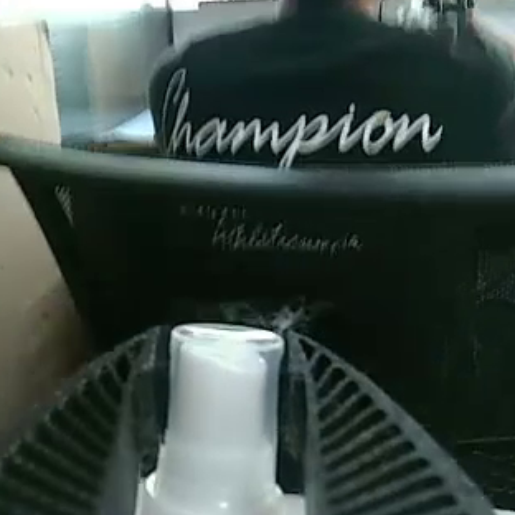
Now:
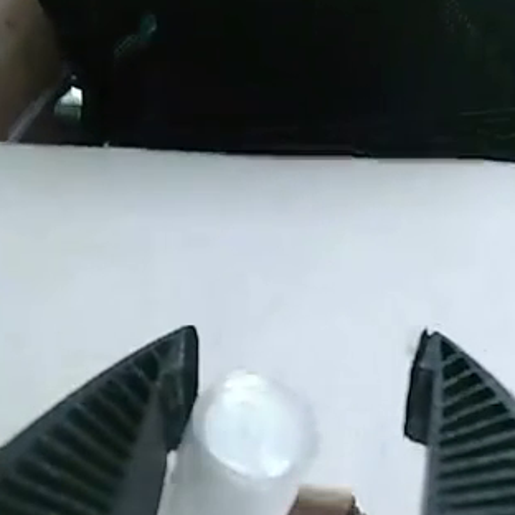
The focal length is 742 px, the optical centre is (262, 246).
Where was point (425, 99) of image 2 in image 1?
[439, 423]
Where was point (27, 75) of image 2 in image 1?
[56, 363]
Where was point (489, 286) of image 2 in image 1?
out of view
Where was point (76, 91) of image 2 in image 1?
hidden
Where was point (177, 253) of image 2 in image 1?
out of view
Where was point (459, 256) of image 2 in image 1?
out of view
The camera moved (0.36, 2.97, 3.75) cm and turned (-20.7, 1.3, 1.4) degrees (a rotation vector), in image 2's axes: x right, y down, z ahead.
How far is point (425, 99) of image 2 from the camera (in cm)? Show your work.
Match in image 1: (439, 423)
Lens distortion: small
Without the rotation = (439, 423) rotated by (20.7, -1.3, -1.4) degrees = (419, 147)
Parallax in y = 147 - 99 = 48 px
Pixels from centre = 147 - 246 = -99 px
Depth = (focal length × move down - pixels from centre × move ahead) / parallax = (742 × 2.97 - (-99) × 3.75) / 48 = (2203.74 - (-371.25)) / 48 = 2574.99 / 48 = 53.6 cm
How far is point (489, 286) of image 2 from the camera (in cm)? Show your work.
Match in image 1: out of view, so can't triangulate
Depth by eye ≈ 32.7 cm
